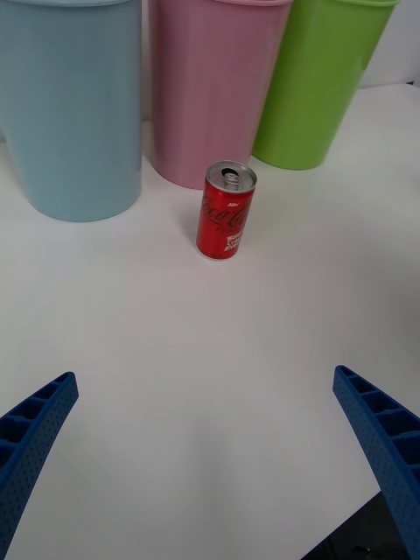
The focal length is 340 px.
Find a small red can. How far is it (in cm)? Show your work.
Location: (225, 211)
Endpoints: (214, 259), (234, 161)
Size in the image = √((234 − 214)² + (259 − 161)²) = 100 px
True size ≈ 11.1 cm
Distance from the camera = focal length × true size ÷ size in the image = 340 × 11.1 ÷ 100 = 37.7 cm
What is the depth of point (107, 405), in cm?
28.2
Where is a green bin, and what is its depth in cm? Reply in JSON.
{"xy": [320, 78], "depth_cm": 43.9}
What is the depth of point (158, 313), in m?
0.346
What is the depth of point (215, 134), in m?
0.424
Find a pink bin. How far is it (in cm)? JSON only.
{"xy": [215, 82], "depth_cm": 37.4}
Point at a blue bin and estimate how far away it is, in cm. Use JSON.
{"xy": [71, 106], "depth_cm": 30.7}
